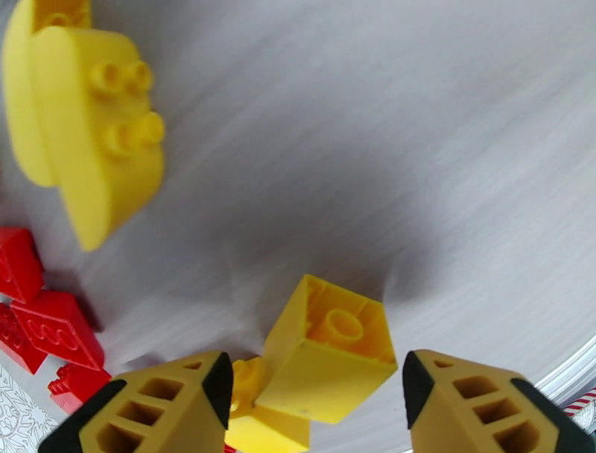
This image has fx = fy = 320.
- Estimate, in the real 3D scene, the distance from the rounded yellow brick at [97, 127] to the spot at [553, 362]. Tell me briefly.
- About 9.5 inches.
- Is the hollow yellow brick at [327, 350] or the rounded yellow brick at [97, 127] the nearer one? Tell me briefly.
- The closer one is the rounded yellow brick.
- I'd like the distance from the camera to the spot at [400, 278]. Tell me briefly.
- The depth is 4.1 inches.
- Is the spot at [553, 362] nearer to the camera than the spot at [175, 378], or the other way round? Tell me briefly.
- The spot at [175, 378], it seems.
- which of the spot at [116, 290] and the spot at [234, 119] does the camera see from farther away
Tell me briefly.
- the spot at [116, 290]
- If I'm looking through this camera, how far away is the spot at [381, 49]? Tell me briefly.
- I'd say 2.9 inches.
